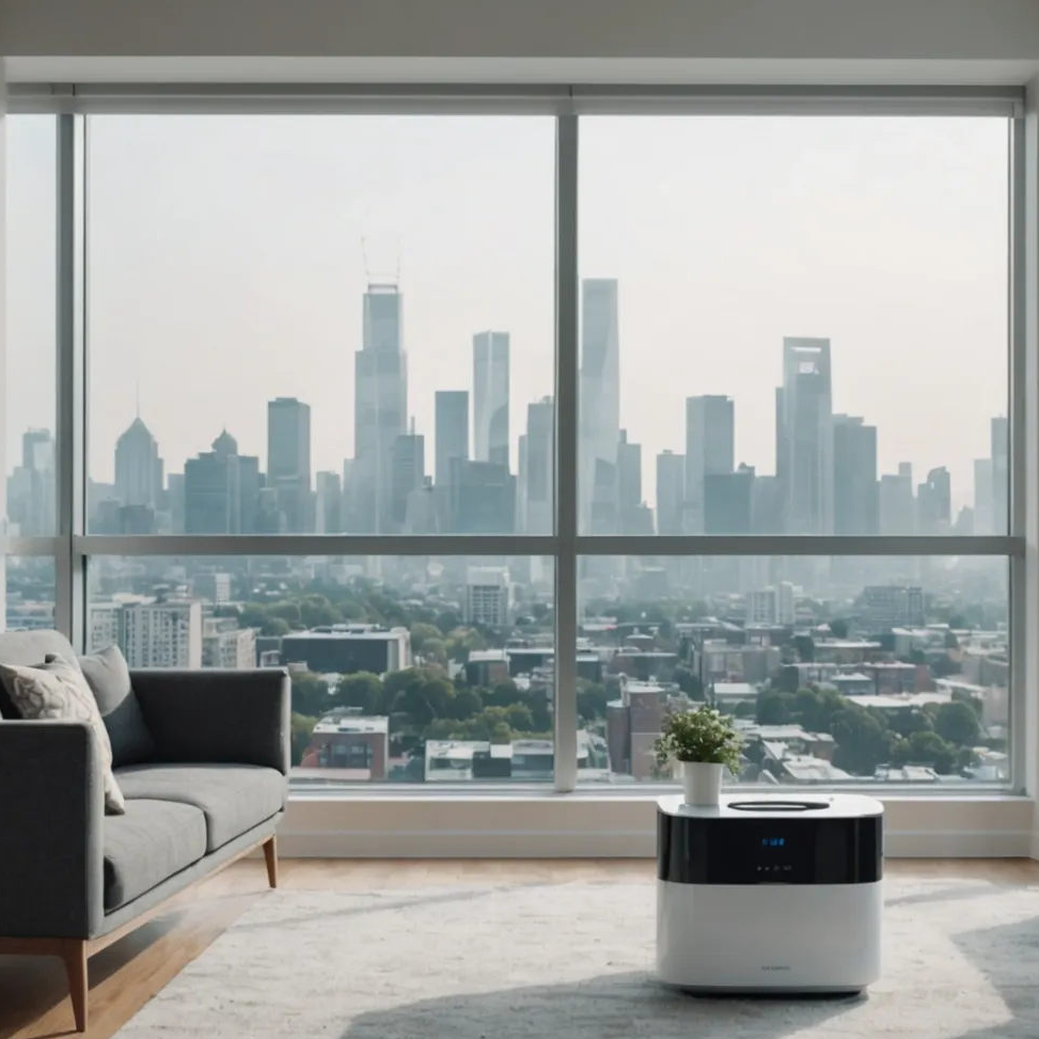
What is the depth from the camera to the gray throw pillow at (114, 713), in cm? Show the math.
Opposite edges: (97, 650), (139, 762)
Real span parallel to the image plane ≈ 38.0 cm
Span in pixels = √((139 − 97)² + (762 − 650)²) = 120 px
Focal length ≈ 1620 px
Distance from the camera = focal length × real span ÷ span in pixels = 1620 × 38.0 ÷ 120 = 513.0 cm
